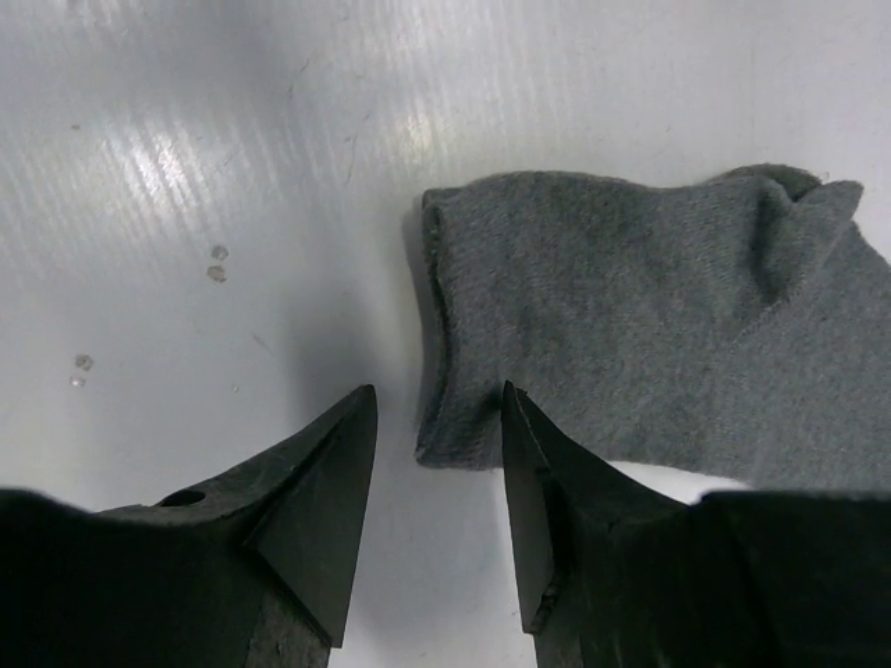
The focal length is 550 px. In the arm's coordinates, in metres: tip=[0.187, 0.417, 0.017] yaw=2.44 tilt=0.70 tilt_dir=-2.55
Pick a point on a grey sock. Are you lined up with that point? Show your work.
Grey sock: at (698, 327)
Going straight down, the gripper lands at: (435, 396)
Gap right in the picture: about 0.084 m
Gap up in the picture: about 0.014 m
Picture right, in the arm's axes = (cos(yaw), sin(yaw)) = (cos(2.44), sin(2.44)) = (-0.764, 0.645)
Picture up, in the arm's axes = (-sin(yaw), cos(yaw)) = (-0.645, -0.764)
Move = gap right * picture right + gap up * picture up = 0.084 * (-0.764, 0.645) + 0.014 * (-0.645, -0.764) = (-0.073, 0.043) m
New position = tip + move = (0.187, 0.417) + (-0.073, 0.043) = (0.114, 0.460) m
Distance to move = sqrt((-0.073)^2 + 0.043^2) = 0.085 m
Lined up (within 0.02 m)? 0.085 >= 0.02, so no
